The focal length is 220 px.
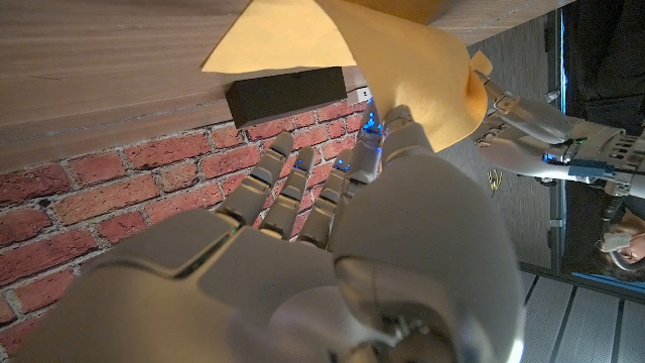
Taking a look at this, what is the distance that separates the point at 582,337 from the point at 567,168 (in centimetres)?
185.6

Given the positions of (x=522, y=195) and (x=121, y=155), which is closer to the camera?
(x=121, y=155)

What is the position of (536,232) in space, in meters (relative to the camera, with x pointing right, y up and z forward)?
(1.553, -0.294, 1.657)

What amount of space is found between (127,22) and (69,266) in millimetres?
627

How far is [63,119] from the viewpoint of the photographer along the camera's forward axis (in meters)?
0.27

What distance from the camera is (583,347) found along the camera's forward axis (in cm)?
127.7

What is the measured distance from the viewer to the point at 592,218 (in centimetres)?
139.8

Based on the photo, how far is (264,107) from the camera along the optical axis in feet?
1.13

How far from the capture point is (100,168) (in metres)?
0.52

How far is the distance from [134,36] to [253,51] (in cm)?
10.8

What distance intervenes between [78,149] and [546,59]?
207.8 centimetres

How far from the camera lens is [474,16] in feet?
1.22

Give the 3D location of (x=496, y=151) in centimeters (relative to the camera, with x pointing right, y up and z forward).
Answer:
(21.9, 4.5, 28.8)

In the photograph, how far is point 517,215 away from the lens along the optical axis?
5.649 ft

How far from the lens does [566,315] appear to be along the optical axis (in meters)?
1.44

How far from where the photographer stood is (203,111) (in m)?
0.45

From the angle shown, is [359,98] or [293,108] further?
[359,98]

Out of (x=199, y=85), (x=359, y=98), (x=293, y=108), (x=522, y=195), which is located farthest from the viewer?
(x=522, y=195)

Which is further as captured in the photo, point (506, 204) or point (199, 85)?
point (506, 204)

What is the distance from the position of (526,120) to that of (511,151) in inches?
1.87

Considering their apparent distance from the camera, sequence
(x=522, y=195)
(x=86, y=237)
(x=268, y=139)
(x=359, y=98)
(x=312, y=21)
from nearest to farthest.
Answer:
(x=312, y=21) < (x=86, y=237) < (x=268, y=139) < (x=359, y=98) < (x=522, y=195)

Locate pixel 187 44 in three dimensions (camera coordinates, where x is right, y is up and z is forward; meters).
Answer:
(-0.117, 0.113, 0.190)

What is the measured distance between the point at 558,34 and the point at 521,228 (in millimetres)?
1194
